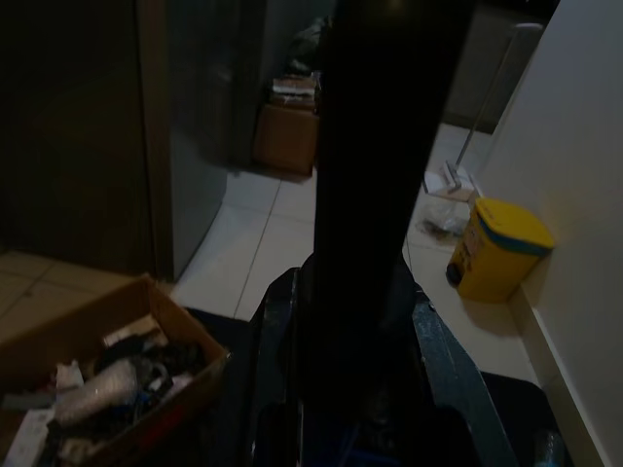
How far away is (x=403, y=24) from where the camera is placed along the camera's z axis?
0.217 ft

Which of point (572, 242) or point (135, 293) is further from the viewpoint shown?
point (572, 242)

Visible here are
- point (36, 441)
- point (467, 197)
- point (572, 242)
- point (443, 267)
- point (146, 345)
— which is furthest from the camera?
point (467, 197)

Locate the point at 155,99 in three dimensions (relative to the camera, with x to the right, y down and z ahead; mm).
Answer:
(-275, -234, 679)

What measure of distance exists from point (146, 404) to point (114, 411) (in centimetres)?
4.9

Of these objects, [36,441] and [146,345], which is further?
[146,345]

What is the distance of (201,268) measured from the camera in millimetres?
1027

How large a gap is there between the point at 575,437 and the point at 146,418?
0.835 metres

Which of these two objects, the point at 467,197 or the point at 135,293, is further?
the point at 467,197

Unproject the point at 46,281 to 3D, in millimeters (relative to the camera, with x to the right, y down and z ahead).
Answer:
(-618, 112, 898)

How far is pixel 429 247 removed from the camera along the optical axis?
1.276m

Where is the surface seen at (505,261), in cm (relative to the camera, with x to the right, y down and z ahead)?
(50.8, 7.3, 102.5)

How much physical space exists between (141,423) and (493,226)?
0.885m

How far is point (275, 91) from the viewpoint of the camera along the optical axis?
51.75 inches

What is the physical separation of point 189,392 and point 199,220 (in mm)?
496

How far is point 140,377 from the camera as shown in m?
0.660

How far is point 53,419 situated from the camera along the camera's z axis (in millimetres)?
612

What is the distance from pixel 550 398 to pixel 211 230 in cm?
96.1

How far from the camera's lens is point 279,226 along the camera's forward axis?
4.003 feet

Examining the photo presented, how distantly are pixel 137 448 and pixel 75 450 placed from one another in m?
0.096

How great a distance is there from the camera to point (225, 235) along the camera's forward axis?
1136 millimetres

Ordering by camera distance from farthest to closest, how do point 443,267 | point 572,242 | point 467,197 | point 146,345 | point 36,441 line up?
1. point 467,197
2. point 443,267
3. point 572,242
4. point 146,345
5. point 36,441

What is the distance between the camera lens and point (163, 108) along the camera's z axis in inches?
27.18
